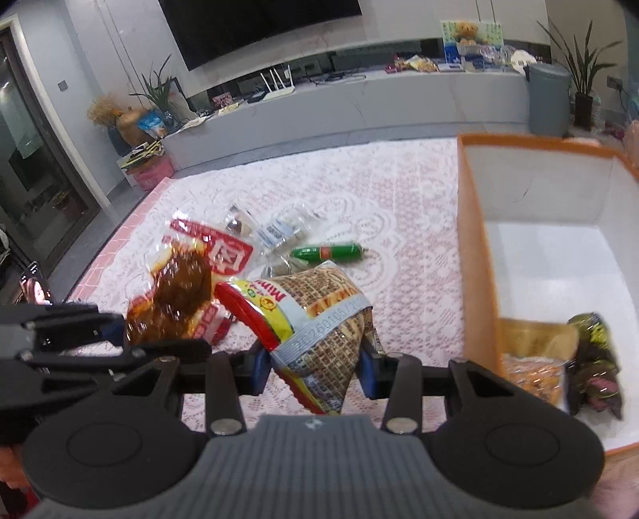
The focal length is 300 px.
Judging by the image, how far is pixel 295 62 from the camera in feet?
5.071

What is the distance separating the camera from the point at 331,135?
1.662 m

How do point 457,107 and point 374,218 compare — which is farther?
point 457,107

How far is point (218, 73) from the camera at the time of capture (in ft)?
5.477

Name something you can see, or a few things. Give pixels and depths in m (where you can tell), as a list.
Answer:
- grey bin [549,100]
- green sausage [326,252]: 0.338 m
- yellow-orange pack [535,363]: 0.188 m
- grey TV bench [399,96]: 1.385 m
- snack bag [320,319]: 0.115 m
- pink lace tablecloth [399,192]

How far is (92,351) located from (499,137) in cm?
61.7

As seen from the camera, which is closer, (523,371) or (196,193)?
(523,371)

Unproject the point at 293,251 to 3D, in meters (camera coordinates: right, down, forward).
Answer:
(-0.027, -0.022, 0.354)

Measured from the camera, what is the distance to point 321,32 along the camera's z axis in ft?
4.487

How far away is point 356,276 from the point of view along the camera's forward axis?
325mm

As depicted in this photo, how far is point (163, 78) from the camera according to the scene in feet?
5.567

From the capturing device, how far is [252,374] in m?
0.097

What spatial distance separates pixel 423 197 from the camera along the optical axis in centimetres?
38.6

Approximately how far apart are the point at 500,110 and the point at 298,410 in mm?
1757

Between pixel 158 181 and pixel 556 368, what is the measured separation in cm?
239.6

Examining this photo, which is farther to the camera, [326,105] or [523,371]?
[326,105]

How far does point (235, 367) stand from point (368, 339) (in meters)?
0.056

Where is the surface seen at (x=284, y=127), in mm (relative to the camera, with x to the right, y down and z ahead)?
(-190, -869, 1679)
